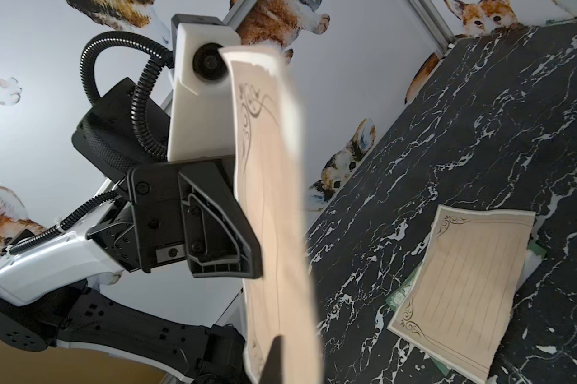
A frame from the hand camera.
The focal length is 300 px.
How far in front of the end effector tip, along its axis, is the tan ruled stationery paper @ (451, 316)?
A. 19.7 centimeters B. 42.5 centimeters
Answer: A. 19.7 centimeters
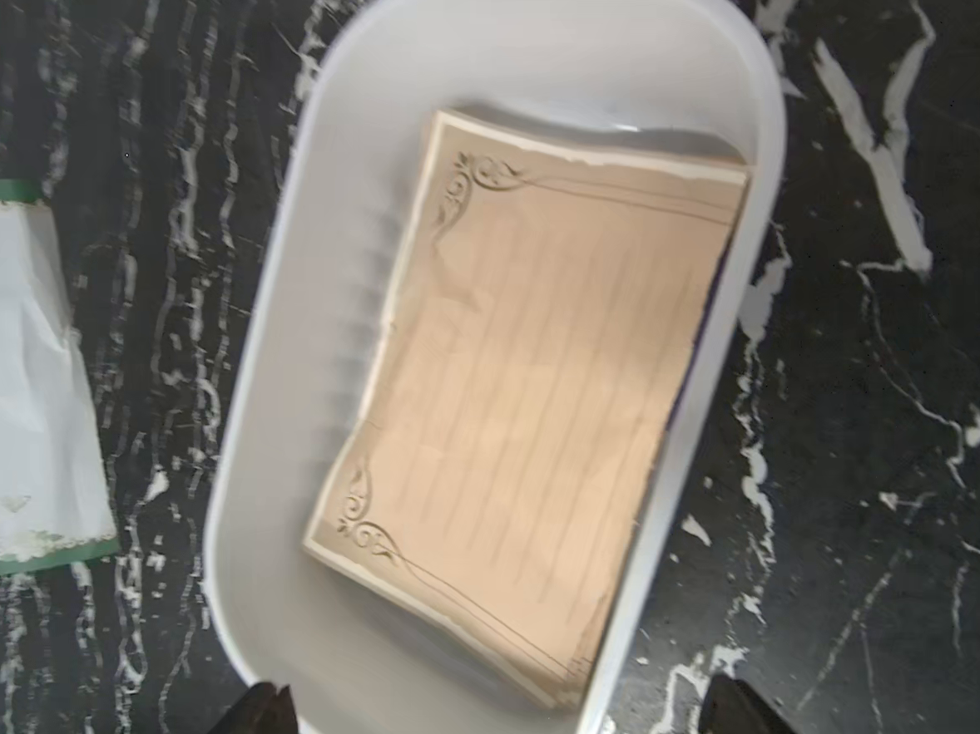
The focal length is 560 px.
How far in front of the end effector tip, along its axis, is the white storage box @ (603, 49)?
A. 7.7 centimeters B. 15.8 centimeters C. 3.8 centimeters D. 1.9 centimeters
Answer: B. 15.8 centimeters
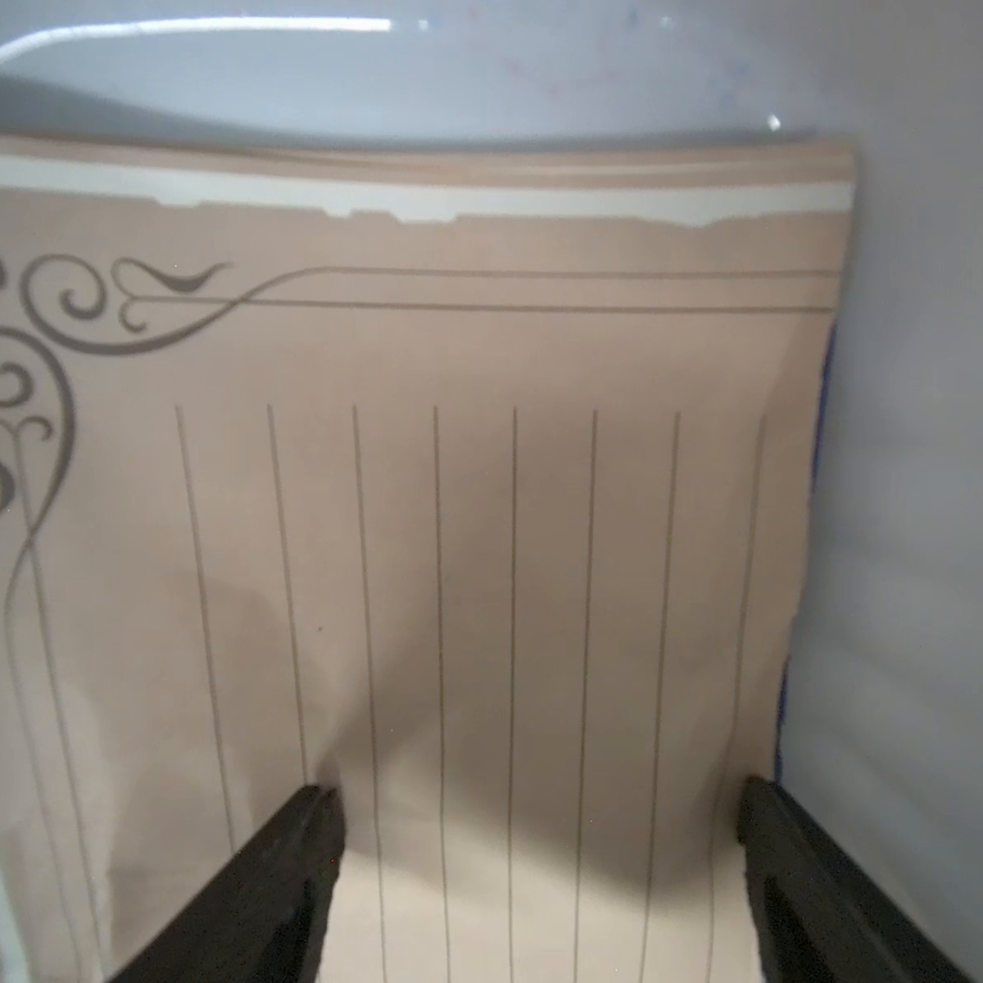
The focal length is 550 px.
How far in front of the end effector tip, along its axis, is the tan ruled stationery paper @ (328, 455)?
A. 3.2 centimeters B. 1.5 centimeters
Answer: B. 1.5 centimeters
